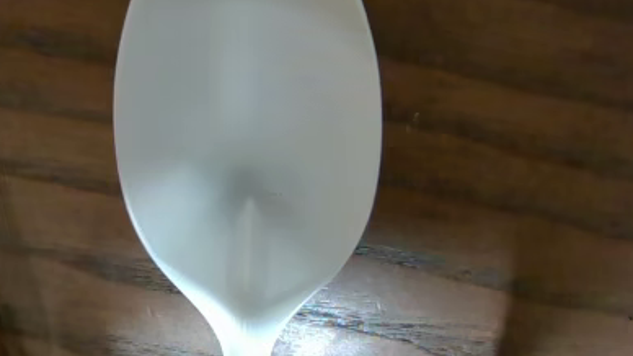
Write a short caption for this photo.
White spoon on dark wood
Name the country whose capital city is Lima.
Peru
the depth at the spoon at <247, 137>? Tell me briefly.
Relative to the camera, the spoon at <247, 137> sits at a depth of 80 millimetres.
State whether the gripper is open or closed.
Can't tell, no gripper clearly visible
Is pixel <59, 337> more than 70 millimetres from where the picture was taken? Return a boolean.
true
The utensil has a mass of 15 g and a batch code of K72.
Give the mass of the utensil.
15 g
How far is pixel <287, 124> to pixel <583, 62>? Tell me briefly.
Pixel <287, 124> and pixel <583, 62> sit about 46 millimetres from each other.
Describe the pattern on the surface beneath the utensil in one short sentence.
The brown surface has dark, streaky wood grain.
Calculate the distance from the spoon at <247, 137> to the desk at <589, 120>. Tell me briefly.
Measured point to point, the spoon at <247, 137> and the desk at <589, 120> are 54 millimetres apart.
